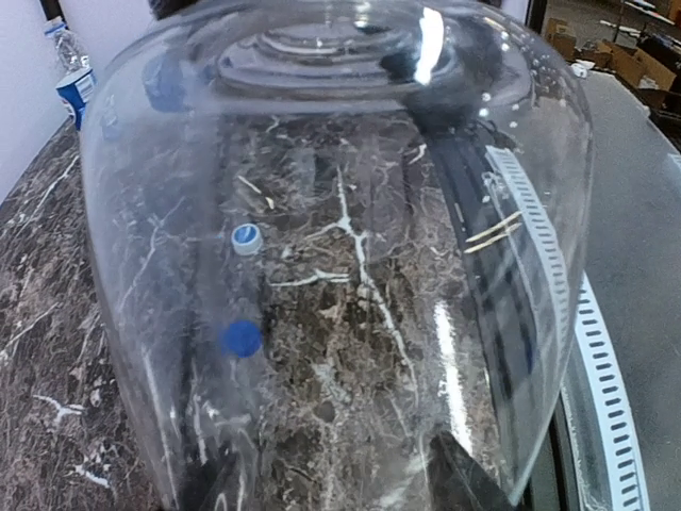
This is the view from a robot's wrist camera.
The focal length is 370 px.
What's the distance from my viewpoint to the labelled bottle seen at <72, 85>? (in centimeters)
Somewhere near 36.3 cm.
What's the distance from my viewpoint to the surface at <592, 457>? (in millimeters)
About 199 mm from the camera.
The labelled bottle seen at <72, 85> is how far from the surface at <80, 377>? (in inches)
Roughly 14.5 in in a straight line.
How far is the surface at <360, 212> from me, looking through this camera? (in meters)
0.330 m.
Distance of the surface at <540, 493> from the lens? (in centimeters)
19.3 cm.
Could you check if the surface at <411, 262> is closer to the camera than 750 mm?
yes
